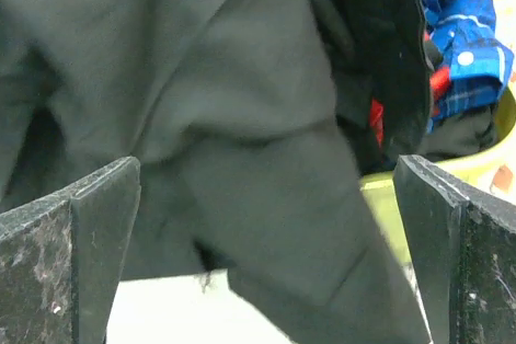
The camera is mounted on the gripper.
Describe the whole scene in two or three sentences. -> A large piece of dark cloth fills much of the view, hanging over the edge of a yellow-green container. More fabric sits in the container, including a blue plaid piece and bits of red. The two worn, dark jaws of a gripper show at the left and right edges, with a pale surface below.
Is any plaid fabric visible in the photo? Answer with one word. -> Yes
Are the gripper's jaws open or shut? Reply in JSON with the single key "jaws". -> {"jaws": "open"}
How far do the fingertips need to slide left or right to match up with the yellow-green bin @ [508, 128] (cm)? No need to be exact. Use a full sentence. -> With respect to the gripper tips, the lateral displacement of the yellow-green bin @ [508, 128] is 17 centimetres to the right.
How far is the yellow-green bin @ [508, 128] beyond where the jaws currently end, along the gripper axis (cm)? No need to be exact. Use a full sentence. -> Along where the gripper points, the separation between its tips and the yellow-green bin @ [508, 128] is 11 centimetres.
